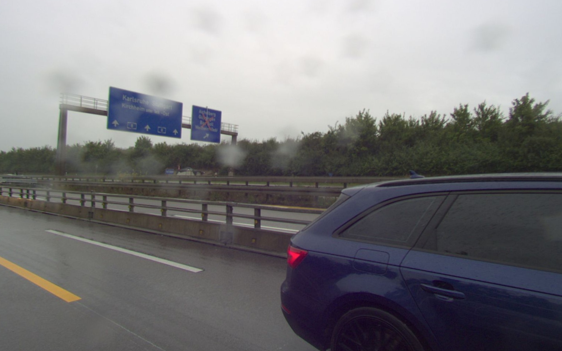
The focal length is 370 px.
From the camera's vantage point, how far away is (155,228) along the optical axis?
8612 millimetres

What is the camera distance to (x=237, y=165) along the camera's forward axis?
53.0 m

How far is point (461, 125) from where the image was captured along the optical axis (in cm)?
3599

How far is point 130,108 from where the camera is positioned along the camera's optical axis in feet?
126

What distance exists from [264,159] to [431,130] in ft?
69.1

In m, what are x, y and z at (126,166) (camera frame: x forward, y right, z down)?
(71.10, -30.23, -1.69)

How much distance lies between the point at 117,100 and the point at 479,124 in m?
35.6

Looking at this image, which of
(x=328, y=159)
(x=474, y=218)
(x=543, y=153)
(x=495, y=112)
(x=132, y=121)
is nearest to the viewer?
(x=474, y=218)

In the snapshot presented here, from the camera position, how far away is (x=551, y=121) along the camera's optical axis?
33565mm

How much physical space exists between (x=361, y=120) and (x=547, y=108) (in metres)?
17.4

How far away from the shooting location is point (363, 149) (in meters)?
42.5

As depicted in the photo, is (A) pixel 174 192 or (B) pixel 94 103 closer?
(A) pixel 174 192

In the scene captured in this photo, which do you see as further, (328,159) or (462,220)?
(328,159)

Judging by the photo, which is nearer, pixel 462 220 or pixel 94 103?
pixel 462 220

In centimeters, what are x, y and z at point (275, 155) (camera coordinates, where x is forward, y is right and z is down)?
(4975, -85, -268)

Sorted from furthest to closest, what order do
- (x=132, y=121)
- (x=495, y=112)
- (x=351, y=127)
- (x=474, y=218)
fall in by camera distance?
(x=351, y=127)
(x=132, y=121)
(x=495, y=112)
(x=474, y=218)

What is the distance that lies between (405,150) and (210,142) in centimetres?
2382

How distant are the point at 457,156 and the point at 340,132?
14.4m

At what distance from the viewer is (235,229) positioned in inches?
399

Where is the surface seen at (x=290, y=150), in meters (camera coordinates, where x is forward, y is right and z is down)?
(48.79, 1.23, -3.23)

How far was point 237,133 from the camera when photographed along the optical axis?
2062 inches

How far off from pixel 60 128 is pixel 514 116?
4238 centimetres

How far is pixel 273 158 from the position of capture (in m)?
48.6
